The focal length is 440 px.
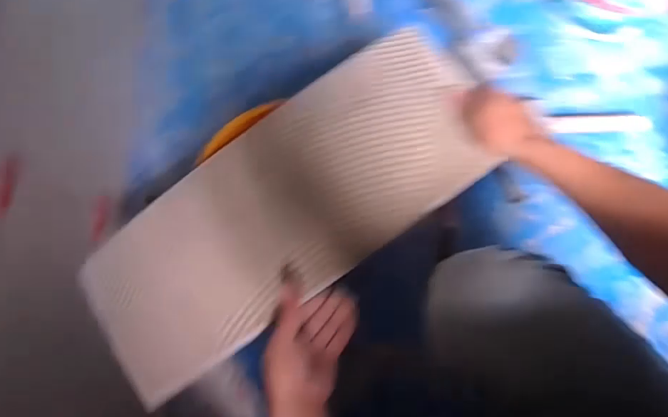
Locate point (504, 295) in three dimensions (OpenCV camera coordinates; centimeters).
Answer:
(14.1, 7.7, 34.6)

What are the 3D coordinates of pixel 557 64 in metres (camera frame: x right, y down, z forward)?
(0.441, -0.287, 0.759)

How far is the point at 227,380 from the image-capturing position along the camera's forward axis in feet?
2.466

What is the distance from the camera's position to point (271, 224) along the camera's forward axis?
0.514 metres

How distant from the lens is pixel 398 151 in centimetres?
51.0

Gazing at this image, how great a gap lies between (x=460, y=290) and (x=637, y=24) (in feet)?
2.485

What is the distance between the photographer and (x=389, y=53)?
522 mm

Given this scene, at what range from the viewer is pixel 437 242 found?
2.307ft

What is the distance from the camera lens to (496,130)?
447mm

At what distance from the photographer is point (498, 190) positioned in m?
0.712

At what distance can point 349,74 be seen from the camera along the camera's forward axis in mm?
519

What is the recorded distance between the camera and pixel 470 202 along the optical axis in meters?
0.716

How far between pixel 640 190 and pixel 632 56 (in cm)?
59.2

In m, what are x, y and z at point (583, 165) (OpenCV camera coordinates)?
(0.235, -0.037, 0.367)
